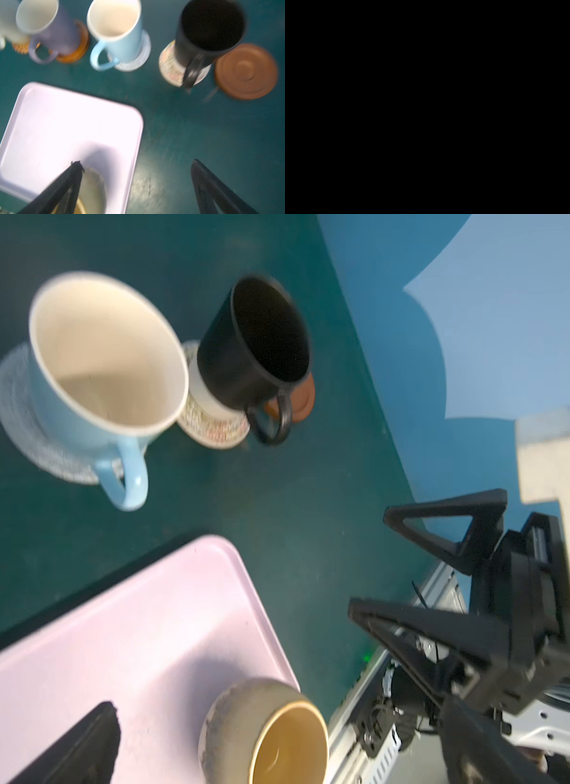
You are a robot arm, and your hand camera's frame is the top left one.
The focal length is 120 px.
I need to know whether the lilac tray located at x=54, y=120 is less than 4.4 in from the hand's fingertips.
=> Nope
